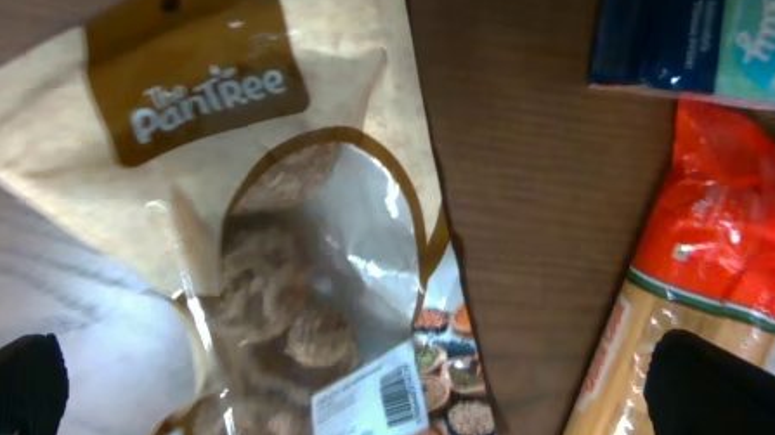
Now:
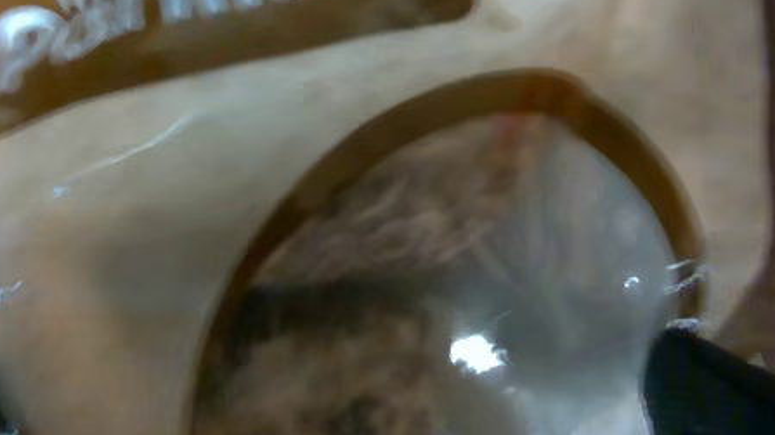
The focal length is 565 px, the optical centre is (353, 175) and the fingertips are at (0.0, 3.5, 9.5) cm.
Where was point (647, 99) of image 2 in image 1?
[383, 133]
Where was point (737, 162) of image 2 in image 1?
[422, 155]
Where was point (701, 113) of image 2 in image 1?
[405, 136]
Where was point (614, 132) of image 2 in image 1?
[371, 145]
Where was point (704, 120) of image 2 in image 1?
[406, 139]
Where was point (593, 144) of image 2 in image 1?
[363, 150]
